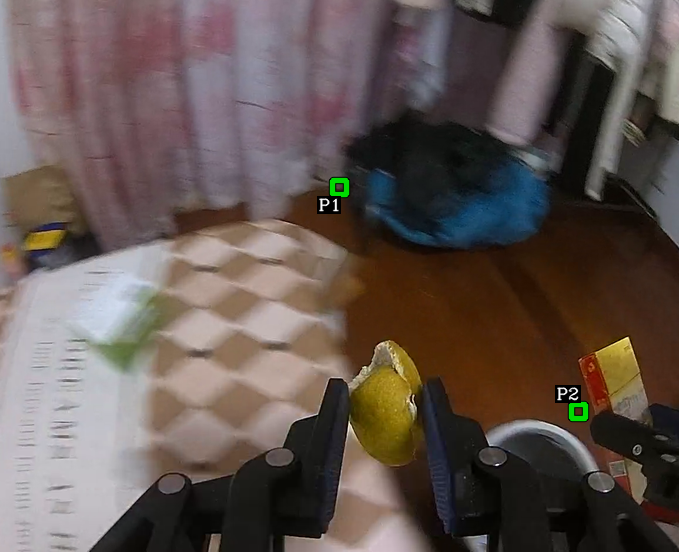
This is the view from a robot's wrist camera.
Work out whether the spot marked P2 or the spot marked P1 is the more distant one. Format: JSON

{"result": "spot marked P1"}

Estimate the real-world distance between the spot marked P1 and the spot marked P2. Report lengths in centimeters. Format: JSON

{"result_cm": 108.3}

